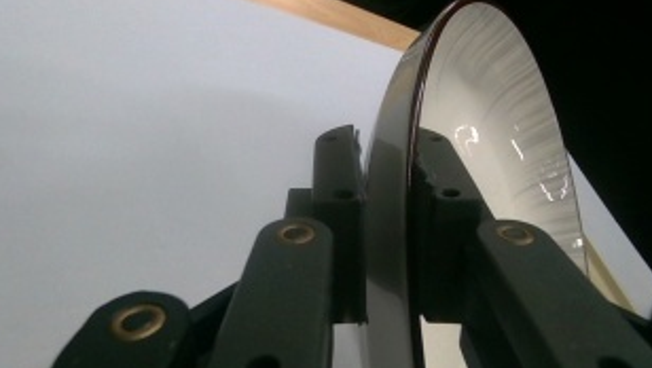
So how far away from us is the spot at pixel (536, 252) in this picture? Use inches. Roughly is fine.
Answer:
3 in
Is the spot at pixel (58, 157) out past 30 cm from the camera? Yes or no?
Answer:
no
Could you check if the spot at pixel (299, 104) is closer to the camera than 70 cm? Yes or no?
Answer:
yes
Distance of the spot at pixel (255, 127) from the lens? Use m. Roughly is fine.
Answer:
0.31 m
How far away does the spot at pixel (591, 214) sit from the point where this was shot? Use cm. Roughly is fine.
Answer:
64 cm
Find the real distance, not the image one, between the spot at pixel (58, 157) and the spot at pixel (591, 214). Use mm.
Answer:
662 mm
